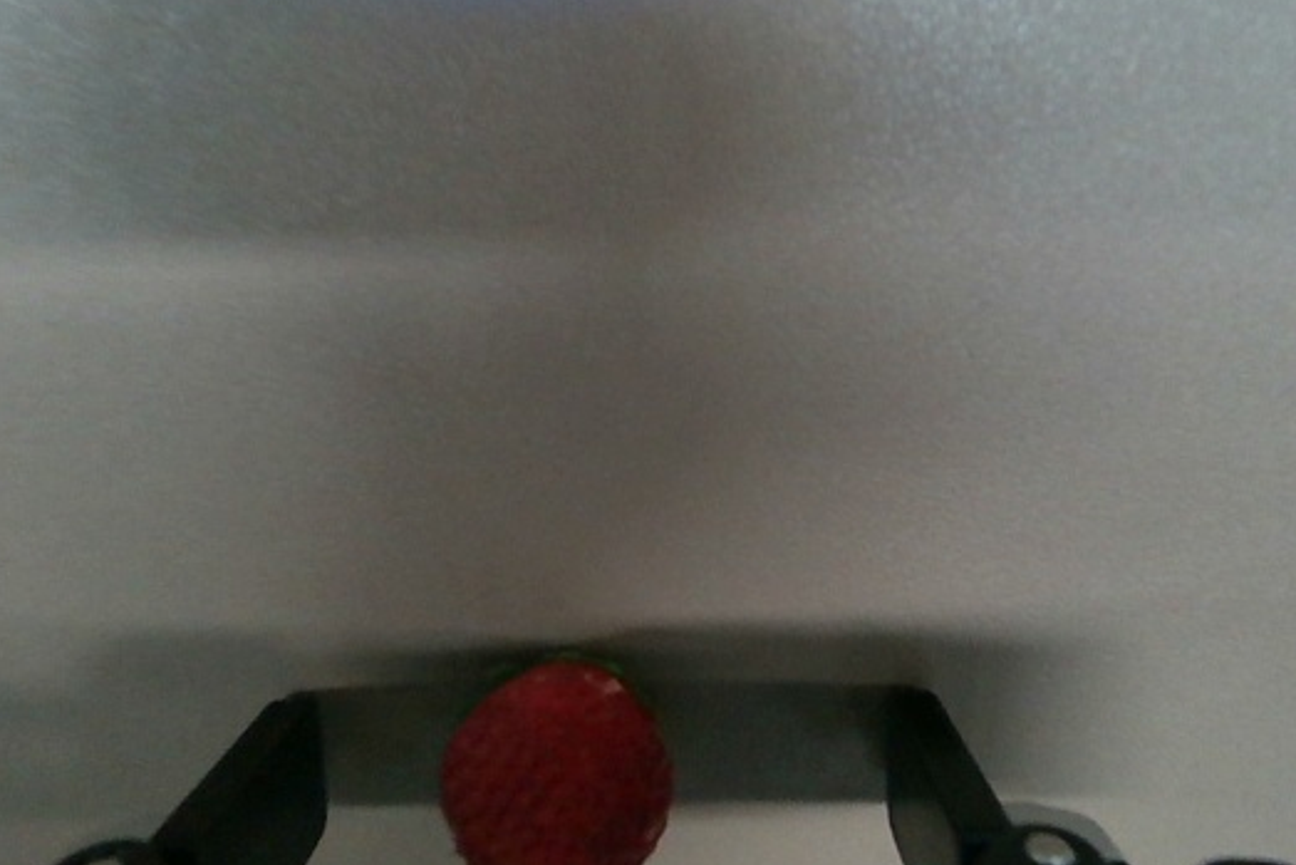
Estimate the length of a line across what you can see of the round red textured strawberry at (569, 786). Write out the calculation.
True size ≈ 3.0 cm
Endpoints: (463, 857), (655, 729)
Size in the image = √((655 − 463)² + (857 − 729)²) = 231 px
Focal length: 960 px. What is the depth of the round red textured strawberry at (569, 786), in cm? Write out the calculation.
Depth = focal length × true size ÷ size in the image = 960 × 3.0 ÷ 231 = 12.5 cm
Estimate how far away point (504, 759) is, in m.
0.12
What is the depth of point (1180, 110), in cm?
11.2
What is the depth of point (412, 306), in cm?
12.1
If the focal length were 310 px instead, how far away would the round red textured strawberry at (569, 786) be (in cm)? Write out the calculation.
Depth = focal length × true size ÷ size in the image = 310 × 3.0 ÷ 231 = 4.0 cm
